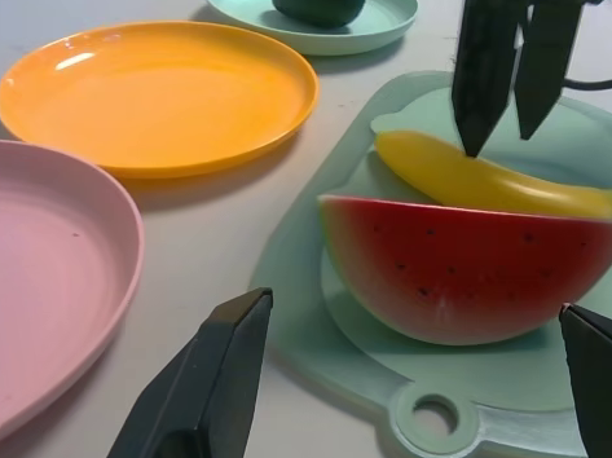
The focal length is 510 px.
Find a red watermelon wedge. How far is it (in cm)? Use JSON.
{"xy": [449, 276], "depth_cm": 19.9}
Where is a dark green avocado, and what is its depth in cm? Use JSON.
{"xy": [326, 1], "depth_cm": 43.5}
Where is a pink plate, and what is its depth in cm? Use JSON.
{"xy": [51, 227], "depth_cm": 25.0}
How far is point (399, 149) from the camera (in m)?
0.311
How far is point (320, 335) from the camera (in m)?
0.221
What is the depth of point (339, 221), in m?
0.186
